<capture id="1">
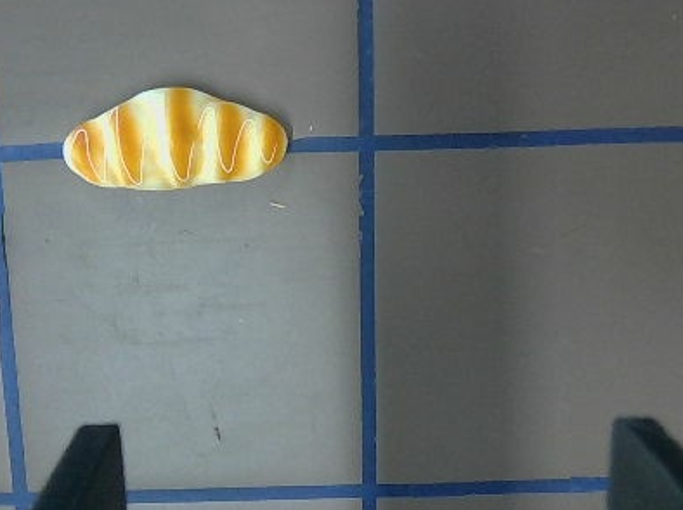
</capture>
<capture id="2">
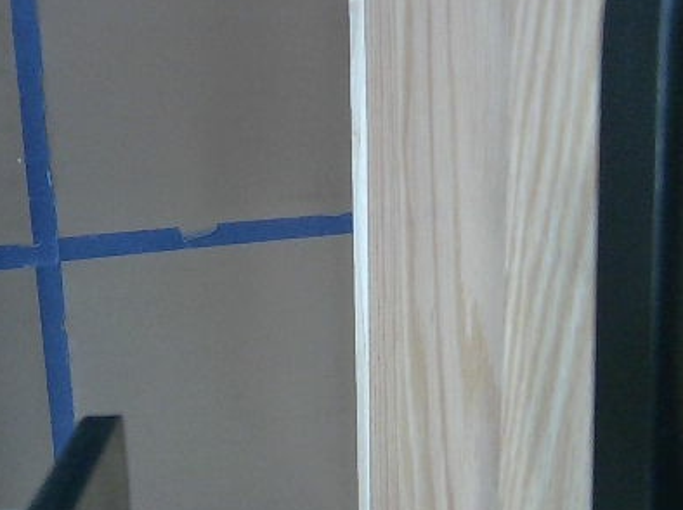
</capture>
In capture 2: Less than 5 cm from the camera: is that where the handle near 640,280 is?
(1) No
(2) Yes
1

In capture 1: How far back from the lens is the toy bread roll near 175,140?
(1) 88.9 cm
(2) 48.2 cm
2

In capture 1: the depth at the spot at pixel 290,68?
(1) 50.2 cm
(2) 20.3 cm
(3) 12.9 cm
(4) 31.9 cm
1

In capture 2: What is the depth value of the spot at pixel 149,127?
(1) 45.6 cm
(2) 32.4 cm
2

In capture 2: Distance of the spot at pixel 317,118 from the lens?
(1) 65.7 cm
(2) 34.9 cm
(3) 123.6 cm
2

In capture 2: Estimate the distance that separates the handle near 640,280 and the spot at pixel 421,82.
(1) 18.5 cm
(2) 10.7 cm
1

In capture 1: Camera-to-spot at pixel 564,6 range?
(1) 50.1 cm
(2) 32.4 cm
1

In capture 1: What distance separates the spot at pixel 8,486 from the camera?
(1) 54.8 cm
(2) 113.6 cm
1

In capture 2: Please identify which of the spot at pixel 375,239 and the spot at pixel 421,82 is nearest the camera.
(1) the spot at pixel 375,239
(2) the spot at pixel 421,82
2

